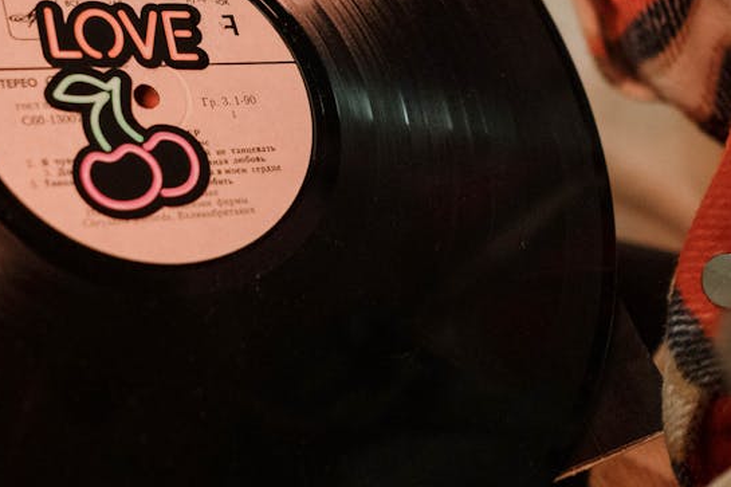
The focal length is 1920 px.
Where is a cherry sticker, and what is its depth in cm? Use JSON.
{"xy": [126, 149], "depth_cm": 52.2}
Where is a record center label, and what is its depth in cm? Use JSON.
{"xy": [138, 102], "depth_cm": 53.2}
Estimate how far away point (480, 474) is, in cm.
49.5
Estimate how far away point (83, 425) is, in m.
0.463
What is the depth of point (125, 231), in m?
0.506
